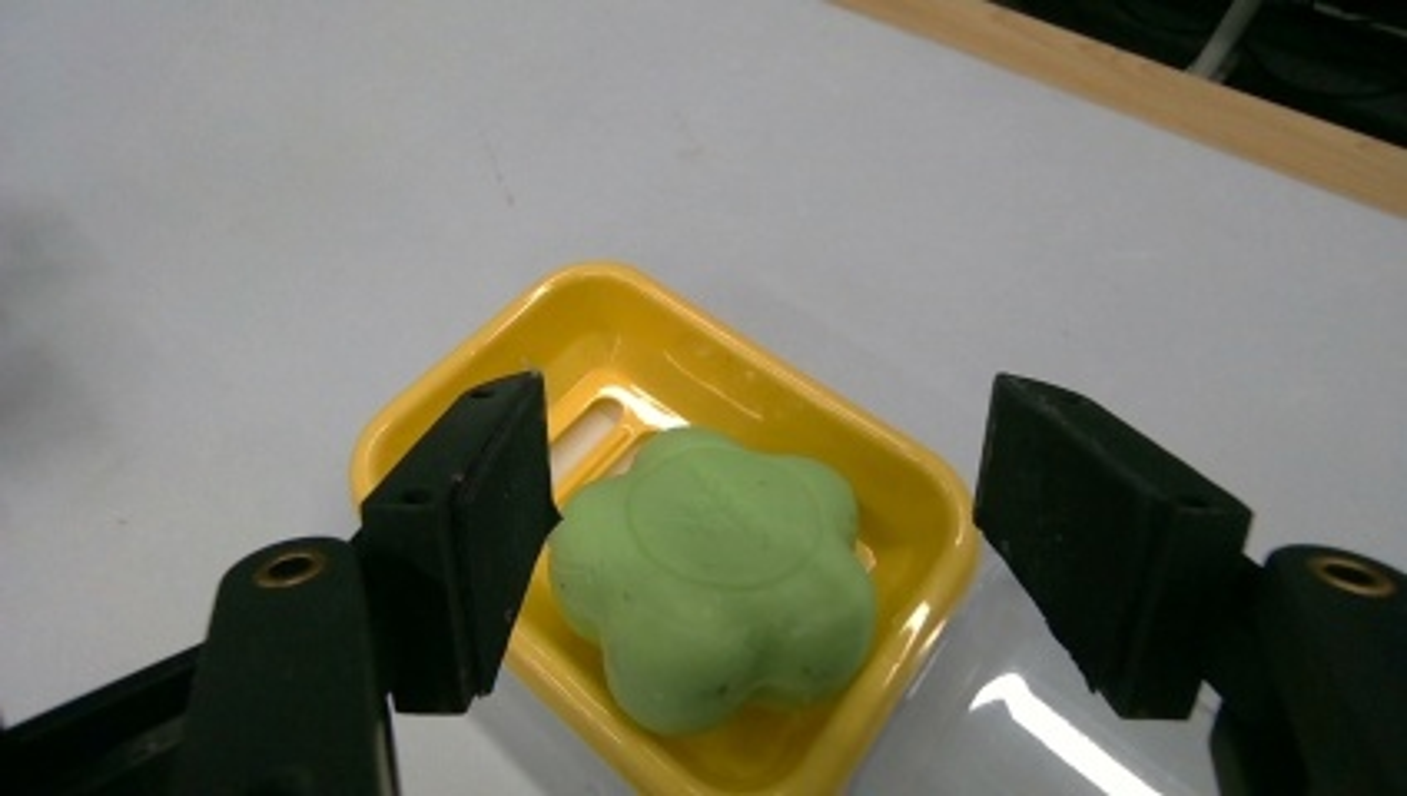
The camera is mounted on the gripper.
what's the camera-frame offset from the tray @ 648,366 to the green flower-shaped soap bar @ 711,582 (left/right, up/down, forward/back)? Right 1.7 centimetres, down 4.4 centimetres, back 6.6 centimetres.
For grasp planning: is the width of the green flower-shaped soap bar less than 14 centimetres? Return a boolean. True
